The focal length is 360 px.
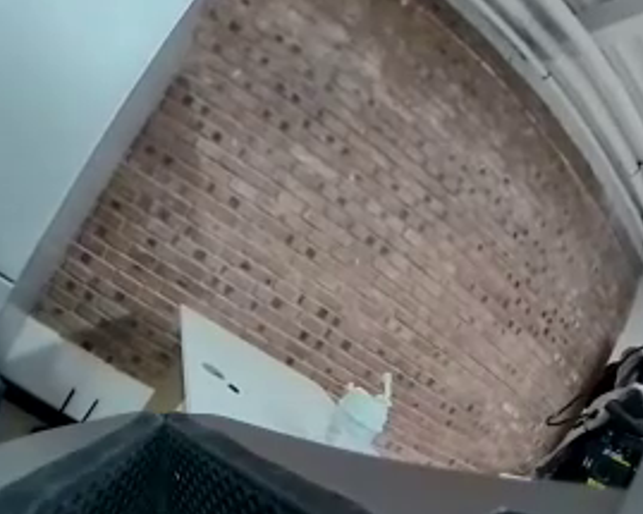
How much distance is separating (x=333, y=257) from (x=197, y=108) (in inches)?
31.37

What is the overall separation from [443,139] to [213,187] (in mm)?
1075

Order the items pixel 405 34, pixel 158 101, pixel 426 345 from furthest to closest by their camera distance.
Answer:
pixel 426 345 → pixel 405 34 → pixel 158 101

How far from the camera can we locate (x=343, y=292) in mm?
1584

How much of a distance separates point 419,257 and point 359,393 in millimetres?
1092

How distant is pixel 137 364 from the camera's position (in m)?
1.257

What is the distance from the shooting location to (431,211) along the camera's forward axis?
1.724 m

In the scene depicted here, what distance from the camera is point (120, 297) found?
119.5 centimetres

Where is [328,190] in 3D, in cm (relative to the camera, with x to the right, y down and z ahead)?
(3.4, -26.5, 149.5)

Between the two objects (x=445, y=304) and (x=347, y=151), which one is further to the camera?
(x=445, y=304)

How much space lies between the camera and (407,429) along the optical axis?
6.147 feet

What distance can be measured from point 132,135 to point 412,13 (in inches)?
55.39

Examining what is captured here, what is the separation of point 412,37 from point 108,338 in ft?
6.061

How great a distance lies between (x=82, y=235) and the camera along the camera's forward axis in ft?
3.616

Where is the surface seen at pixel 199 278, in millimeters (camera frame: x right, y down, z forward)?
(-447, 86, 1318)

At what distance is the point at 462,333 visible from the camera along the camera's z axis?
1.914m

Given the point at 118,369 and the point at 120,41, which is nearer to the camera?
the point at 120,41

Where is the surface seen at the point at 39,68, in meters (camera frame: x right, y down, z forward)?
(-0.522, -0.388, 0.506)

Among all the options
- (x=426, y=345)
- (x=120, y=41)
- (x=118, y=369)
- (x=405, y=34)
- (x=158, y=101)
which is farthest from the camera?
(x=426, y=345)

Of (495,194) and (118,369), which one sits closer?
(118,369)

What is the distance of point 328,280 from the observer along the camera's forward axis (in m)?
1.548

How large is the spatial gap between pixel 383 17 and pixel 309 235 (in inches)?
40.42

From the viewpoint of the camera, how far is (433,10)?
1641 mm
